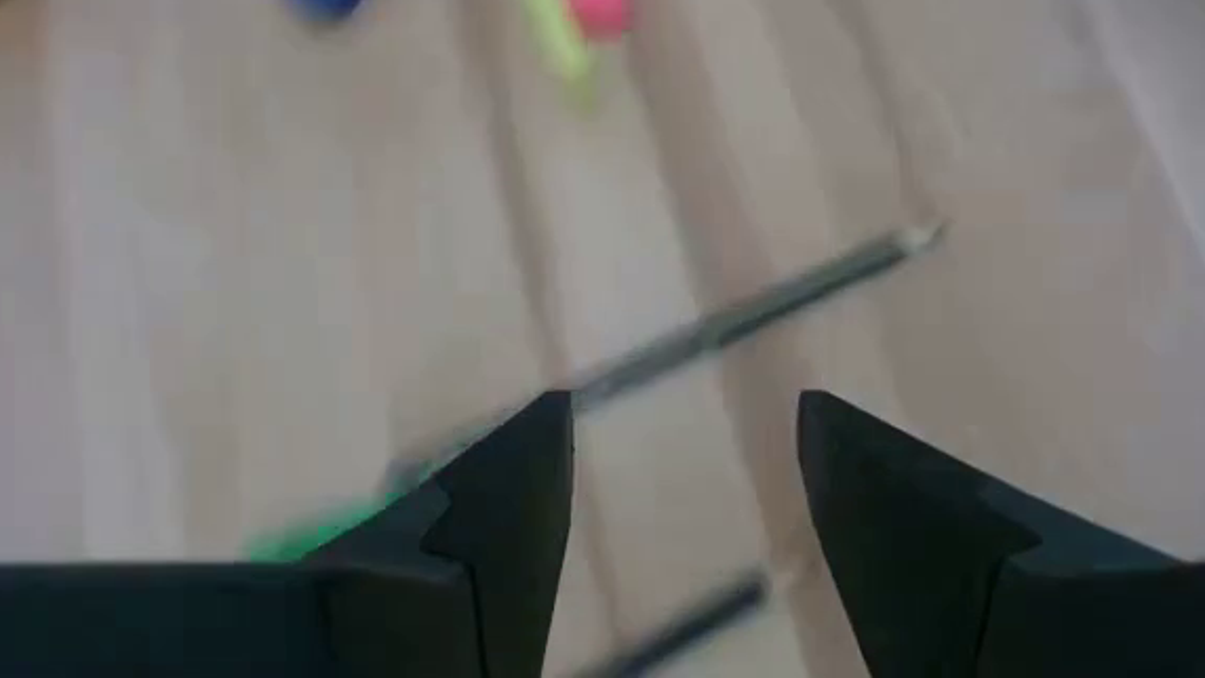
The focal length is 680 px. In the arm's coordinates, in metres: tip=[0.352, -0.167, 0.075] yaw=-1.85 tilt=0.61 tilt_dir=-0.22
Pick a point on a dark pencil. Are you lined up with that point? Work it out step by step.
Dark pencil: at (759, 308)
Where the gripper would land if lowered vertically: (676, 450)
Gap right in the image ≈ 0.023 m
Gap up in the image ≈ 0.038 m
Image right, in the arm's axes = (cos(yaw), sin(yaw)) = (cos(-1.85), sin(-1.85)) = (-0.276, -0.961)
Image up, in the arm's axes = (-sin(yaw), cos(yaw)) = (0.961, -0.276)
Move = gap right × image right + gap up × image up = 0.023 × (-0.276, -0.961) + 0.038 × (0.961, -0.276) = (0.030, -0.033) m
Target = tip + move = (0.352, -0.167) + (0.030, -0.033) = (0.382, -0.200) m
Distance to move = √(0.030² + (-0.033)²) = 0.045 m
Lined up (within 0.02 m)? 0.045 ≥ 0.02, so no
